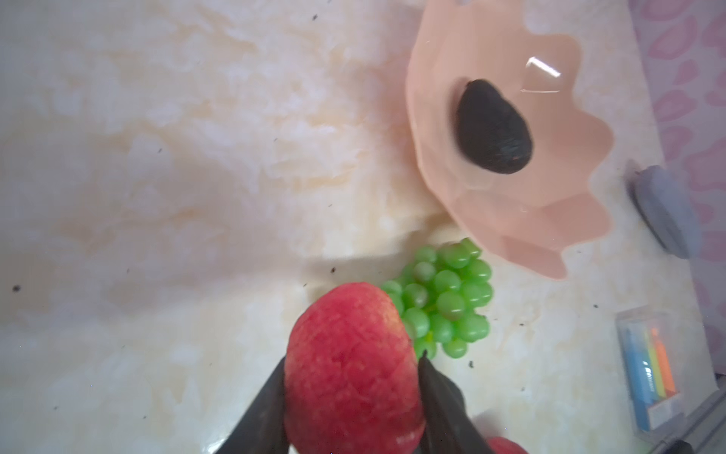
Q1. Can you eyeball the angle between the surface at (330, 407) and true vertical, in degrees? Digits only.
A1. 55

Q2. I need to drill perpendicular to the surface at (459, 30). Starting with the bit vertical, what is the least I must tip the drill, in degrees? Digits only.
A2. 44

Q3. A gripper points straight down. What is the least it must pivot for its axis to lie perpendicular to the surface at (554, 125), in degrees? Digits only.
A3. 44

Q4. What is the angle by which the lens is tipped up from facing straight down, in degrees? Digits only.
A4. 25

